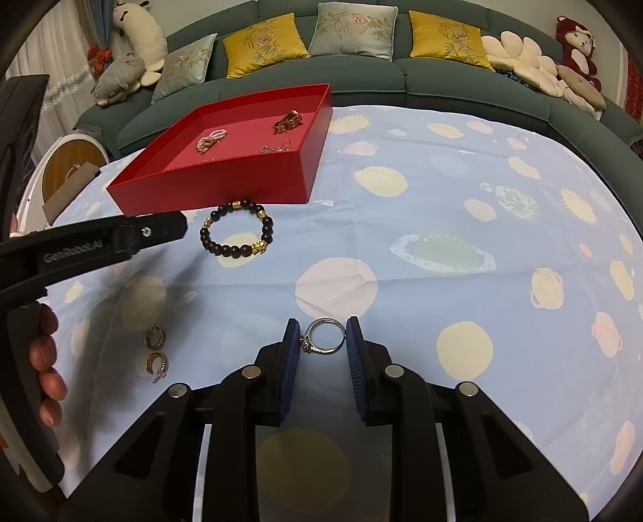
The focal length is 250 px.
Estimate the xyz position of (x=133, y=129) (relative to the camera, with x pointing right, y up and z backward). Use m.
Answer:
(-0.940, 0.658, -0.835)

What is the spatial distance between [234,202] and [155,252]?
3.43 inches

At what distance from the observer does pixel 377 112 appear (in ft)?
1.032

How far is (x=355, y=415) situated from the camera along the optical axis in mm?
100

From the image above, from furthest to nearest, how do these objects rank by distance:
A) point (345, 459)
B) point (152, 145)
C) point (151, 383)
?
point (152, 145) → point (151, 383) → point (345, 459)

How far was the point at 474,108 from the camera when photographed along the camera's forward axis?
64.4cm

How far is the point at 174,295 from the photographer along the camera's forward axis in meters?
0.156

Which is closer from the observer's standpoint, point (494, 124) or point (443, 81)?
point (494, 124)

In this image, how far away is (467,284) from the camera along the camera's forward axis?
134mm

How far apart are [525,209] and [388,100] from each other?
0.760 meters

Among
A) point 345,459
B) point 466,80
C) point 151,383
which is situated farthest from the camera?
point 466,80

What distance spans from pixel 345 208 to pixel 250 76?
1.018 metres

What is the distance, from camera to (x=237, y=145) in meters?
0.297

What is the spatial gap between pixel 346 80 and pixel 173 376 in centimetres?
91.8

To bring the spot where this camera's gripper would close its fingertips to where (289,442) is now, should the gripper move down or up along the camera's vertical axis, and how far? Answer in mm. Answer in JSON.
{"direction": "down", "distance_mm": 51}

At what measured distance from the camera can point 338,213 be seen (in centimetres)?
18.4

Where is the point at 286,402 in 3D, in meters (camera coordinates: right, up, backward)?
(-0.012, -0.048, -0.073)

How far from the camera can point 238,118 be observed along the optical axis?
1.160ft

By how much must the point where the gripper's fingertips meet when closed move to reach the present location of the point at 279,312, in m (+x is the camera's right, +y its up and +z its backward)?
(-0.026, 0.007, -0.011)

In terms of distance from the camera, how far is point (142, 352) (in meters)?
0.129

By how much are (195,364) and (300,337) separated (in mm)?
67

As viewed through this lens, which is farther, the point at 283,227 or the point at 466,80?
the point at 466,80

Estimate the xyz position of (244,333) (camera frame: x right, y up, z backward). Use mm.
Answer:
(-44, -42, -134)

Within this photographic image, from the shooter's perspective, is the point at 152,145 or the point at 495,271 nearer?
the point at 495,271

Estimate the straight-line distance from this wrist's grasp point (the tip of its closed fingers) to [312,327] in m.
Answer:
0.006

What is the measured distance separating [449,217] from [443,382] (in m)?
0.123

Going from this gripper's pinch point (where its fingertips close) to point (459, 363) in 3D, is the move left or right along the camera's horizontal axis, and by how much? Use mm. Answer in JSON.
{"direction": "right", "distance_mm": 71}
